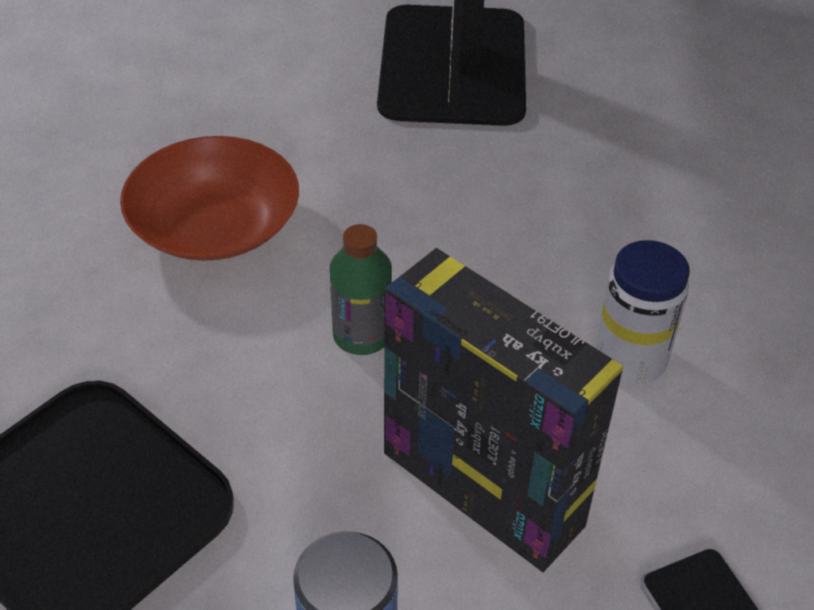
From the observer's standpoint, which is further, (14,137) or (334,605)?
(14,137)

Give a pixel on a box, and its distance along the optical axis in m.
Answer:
(494,405), 0.875 m

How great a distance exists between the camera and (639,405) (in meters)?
1.09

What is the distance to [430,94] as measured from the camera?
1369 mm

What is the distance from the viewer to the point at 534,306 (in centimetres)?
116.6

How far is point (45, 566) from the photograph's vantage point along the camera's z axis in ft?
3.16

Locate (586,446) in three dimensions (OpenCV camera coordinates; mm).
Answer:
(131, 104, 875)

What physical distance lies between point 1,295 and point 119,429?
21.5cm

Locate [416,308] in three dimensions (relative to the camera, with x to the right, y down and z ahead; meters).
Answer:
(0.007, 0.003, 0.875)

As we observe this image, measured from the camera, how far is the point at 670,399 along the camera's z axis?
1.09 metres

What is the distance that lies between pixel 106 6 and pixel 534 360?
35.41 inches

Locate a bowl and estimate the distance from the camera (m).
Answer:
[210,197], 1.258 m

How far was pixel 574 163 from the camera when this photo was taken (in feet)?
4.29

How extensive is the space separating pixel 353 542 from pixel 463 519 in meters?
0.17

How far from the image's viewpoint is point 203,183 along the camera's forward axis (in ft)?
4.16

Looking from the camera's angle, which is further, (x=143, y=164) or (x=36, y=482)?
(x=143, y=164)

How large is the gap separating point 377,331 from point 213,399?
16.1 centimetres

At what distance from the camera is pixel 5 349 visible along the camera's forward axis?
3.672ft

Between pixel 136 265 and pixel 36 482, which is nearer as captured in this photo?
pixel 36 482
